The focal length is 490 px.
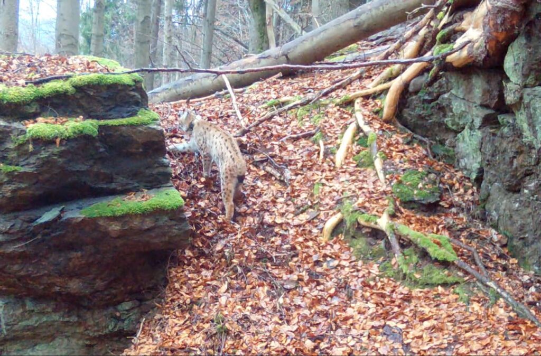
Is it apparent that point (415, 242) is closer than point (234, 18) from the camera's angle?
Yes

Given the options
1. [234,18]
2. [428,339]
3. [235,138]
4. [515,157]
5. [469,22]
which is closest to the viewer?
[428,339]

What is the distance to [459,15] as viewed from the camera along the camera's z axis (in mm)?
8070

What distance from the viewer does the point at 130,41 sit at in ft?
90.9

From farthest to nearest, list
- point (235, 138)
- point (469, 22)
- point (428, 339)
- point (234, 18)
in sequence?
point (234, 18) > point (235, 138) > point (469, 22) > point (428, 339)

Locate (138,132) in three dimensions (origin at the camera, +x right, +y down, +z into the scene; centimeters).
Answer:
(-184, -63, 682)

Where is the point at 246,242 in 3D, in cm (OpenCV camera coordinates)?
(-36, 99, 749)

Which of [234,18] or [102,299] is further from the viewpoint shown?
[234,18]

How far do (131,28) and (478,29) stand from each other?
75.3 ft

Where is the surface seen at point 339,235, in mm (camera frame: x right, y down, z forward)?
(1042, 866, 7371)

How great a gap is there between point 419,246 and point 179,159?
4.48m

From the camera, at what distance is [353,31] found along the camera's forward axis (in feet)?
36.3

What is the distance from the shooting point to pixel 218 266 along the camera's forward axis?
7.27 meters

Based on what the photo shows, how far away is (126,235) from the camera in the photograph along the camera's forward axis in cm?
664

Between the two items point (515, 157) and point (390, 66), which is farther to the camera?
point (390, 66)

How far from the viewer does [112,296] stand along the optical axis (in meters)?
7.00

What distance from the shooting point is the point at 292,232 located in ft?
24.8

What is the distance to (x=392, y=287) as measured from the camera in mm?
6402

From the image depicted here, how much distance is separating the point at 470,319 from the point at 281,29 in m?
19.6

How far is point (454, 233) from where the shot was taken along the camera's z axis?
6996 millimetres

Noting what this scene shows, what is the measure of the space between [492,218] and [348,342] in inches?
115

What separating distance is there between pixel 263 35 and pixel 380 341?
11077mm

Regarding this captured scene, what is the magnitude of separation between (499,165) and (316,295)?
312cm
